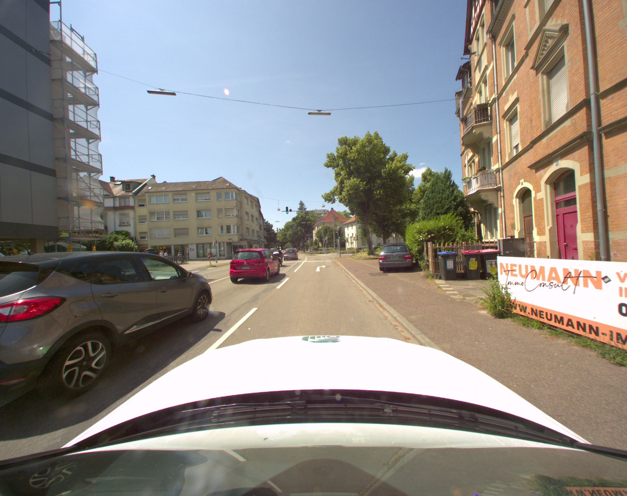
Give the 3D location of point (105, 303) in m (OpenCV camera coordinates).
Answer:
(-2.62, 0.69, 2.89)

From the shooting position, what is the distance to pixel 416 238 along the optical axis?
42.5 feet

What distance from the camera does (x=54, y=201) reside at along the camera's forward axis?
1161 centimetres

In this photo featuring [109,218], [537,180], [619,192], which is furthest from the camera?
[109,218]

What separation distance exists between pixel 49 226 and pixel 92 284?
44.1ft

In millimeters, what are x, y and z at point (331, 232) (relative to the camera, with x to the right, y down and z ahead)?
(4190, -4504, 74328)

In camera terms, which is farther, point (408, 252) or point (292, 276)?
point (292, 276)

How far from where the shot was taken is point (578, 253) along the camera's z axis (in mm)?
6521

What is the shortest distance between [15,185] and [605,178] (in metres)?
20.6

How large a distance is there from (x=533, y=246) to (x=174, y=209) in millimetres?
45772

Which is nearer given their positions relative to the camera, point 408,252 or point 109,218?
point 408,252

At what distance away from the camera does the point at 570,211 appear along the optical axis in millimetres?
7081

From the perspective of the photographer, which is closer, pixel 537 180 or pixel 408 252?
pixel 537 180

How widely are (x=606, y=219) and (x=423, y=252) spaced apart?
646cm

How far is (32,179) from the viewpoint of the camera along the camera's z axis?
35.4ft

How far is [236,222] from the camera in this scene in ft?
133

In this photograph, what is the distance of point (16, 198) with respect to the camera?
33.4ft

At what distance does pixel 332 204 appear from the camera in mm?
24715

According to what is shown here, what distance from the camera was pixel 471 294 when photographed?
6251 mm

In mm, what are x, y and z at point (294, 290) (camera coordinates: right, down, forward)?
(-864, 1596, 8694)

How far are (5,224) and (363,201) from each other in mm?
22632

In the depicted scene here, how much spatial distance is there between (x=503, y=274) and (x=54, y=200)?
18294 mm

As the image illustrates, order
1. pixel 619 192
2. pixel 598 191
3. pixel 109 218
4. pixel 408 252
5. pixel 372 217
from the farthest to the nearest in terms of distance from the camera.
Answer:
pixel 109 218 → pixel 372 217 → pixel 408 252 → pixel 598 191 → pixel 619 192
